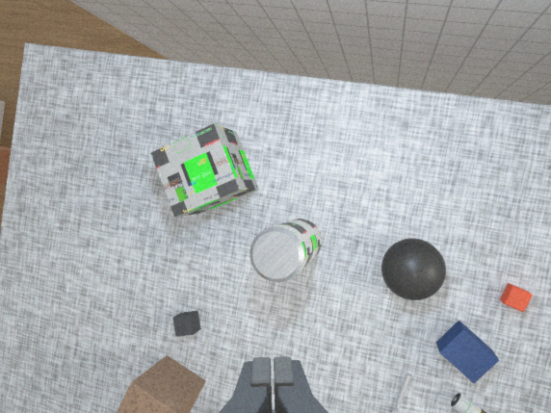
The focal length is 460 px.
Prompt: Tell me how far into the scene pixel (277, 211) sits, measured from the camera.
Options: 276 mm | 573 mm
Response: 573 mm

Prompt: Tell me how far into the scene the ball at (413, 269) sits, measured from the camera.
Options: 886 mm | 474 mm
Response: 474 mm

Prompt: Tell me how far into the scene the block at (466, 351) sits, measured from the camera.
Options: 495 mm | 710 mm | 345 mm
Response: 495 mm

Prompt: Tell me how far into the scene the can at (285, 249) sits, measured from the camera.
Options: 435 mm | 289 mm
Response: 435 mm

